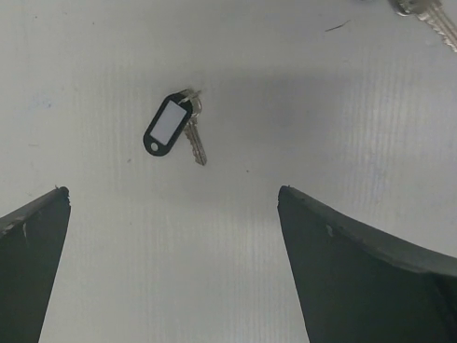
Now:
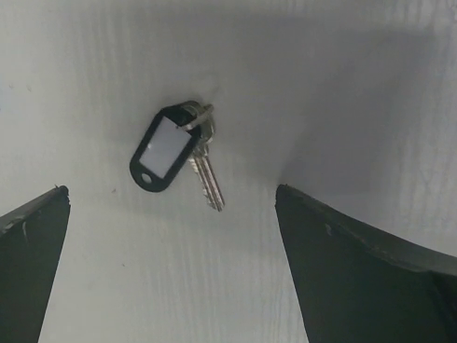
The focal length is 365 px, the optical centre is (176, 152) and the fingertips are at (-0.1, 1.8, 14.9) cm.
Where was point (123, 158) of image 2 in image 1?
[138, 135]
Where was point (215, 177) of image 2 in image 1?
[201, 141]
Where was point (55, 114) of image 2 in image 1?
[92, 107]
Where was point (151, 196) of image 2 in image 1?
[157, 160]
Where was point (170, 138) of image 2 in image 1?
[172, 115]
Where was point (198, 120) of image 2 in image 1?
[189, 97]
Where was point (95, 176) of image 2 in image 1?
[116, 151]
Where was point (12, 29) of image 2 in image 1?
[71, 50]
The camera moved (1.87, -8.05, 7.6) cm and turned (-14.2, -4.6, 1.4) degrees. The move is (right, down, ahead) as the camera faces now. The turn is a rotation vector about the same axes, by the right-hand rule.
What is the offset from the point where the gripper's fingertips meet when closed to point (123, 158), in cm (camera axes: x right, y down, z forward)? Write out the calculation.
Match in image 1: (138, 135)
Lens distortion: small
With the camera's turn undone = (138, 135) rotated by (14.2, 4.6, -1.4) degrees = (165, 42)
Shift in y = 42 - 158 = -116 px
Pixels from centre = 42 - 152 = -110 px
Depth = (focal length · move down - pixels from centre · move ahead) / shift = (365 · (-8.05) - (-110) · 7.6) / (-116) = (-2938.25 - (-836)) / (-116) = -2102.25 / (-116) = 18.1 cm
Right of the camera = (x - centre x) · depth / focal length = (123 - 176) · 18.1 / 365 = -2.6 cm
Down from the camera = (y - centre y) · depth / focal length = (158 - 152) · 18.1 / 365 = 0.3 cm
From the fingertips = (right, down, depth) - fingertips = (-2.6, 0.3, 18.1) - (-0.1, 1.8, 14.9) = (-2.5, -1.5, 3.2) cm
Between the fingers? no
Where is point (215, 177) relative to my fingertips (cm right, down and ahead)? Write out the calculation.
Match in image 1: (201, 141)
Lens distortion: small
With the camera's turn undone = (201, 141) rotated by (14.2, 4.6, -1.4) degrees = (231, 46)
Shift in y = 46 - 177 = -131 px
Pixels from centre = 46 - 152 = -106 px
Depth = (focal length · move down - pixels from centre · move ahead) / shift = (365 · (-8.05) - (-106) · 7.6) / (-131) = (-2938.25 - (-805.6)) / (-131) = -2132.65 / (-131) = 16.3 cm
Right of the camera = (x - centre x) · depth / focal length = (215 - 176) · 16.3 / 365 = 1.7 cm
Down from the camera = (y - centre y) · depth / focal length = (177 - 152) · 16.3 / 365 = 1.1 cm
From the fingertips = (right, down, depth) - fingertips = (1.7, 1.1, 16.3) - (-0.1, 1.8, 14.9) = (1.8, -0.7, 1.4) cm
Between the fingers? maybe
